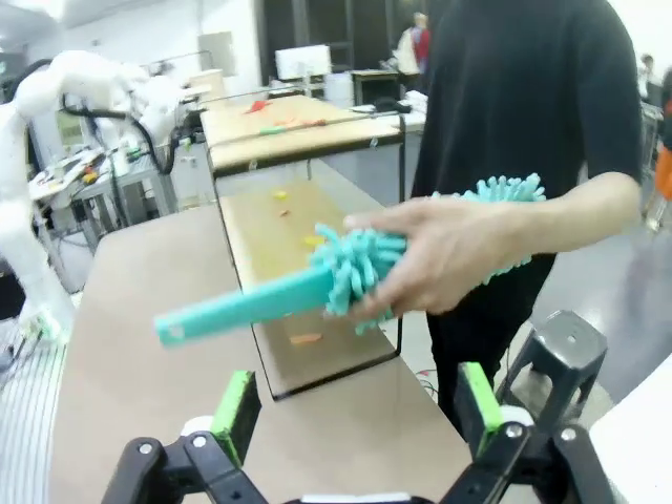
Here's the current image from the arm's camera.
> What depth would a depth sensor at the camera report for the point at <254, 198>? I need it in m.
approx. 0.728m
> Tell me the depth offset from the point at <176, 414> to the point at <357, 67>. I need it in m.
approx. 5.038m
> distance from the point at <254, 198> to the point at <450, 302>? I need it in m.
approx. 0.506m
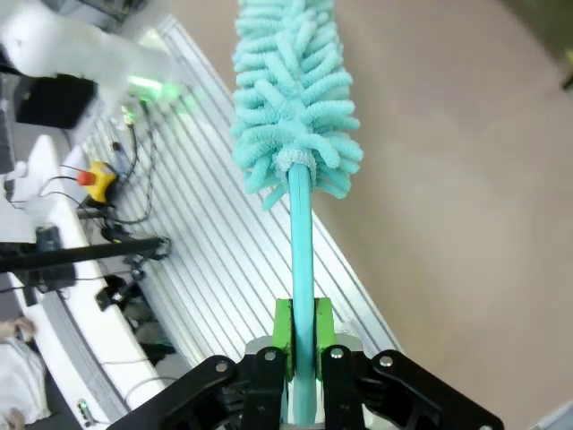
> What depth would a depth sensor at the camera report for the point at <153, 399>? I need it in m.
approx. 0.083m
> Tell me the depth offset from the point at <185, 397> to the point at <372, 195>. I need it in m.
approx. 0.311m
> distance from the point at <105, 40> to the point at <252, 259>? I need it in m.
approx. 0.527m
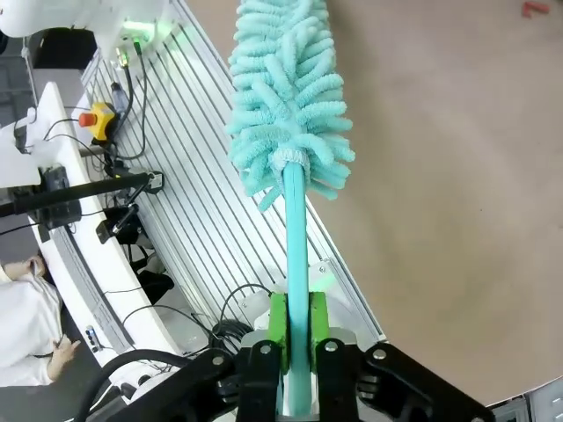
> What depth would a depth sensor at the camera report for the point at <488, 297>? I need it in m.
approx. 0.313m
> distance from the point at <140, 25> to the point at <60, 212>? I need it in m.
approx. 0.512m
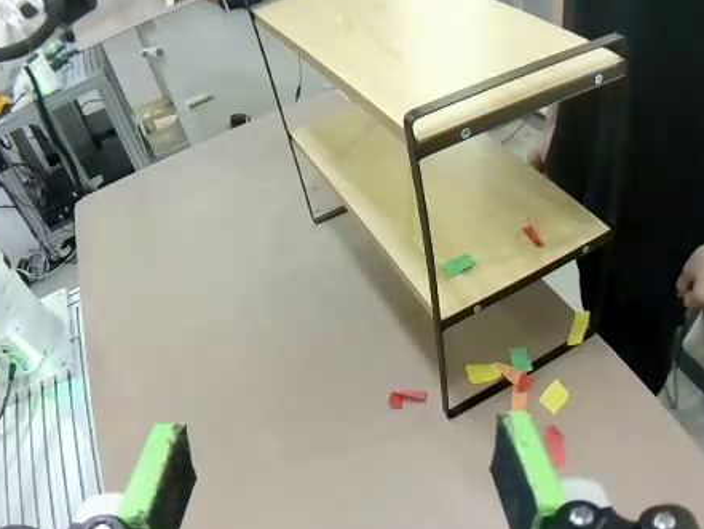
> What depth would a depth sensor at the camera report for the point at <419, 326>? I need it in m.
approx. 0.699m
> distance from the point at <580, 437> to the point at <307, 280>? I need it in m.
approx. 0.416m
